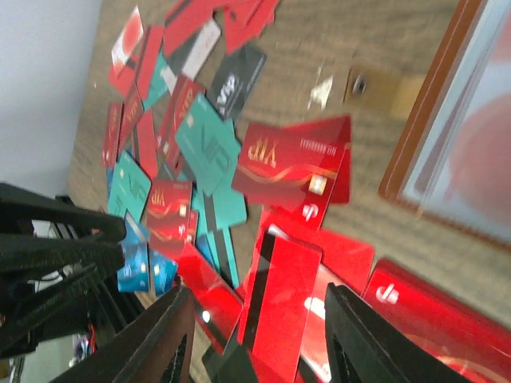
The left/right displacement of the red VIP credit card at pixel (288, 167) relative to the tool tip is 2.0 cm right.
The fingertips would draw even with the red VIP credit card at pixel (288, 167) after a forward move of 12.5 cm.
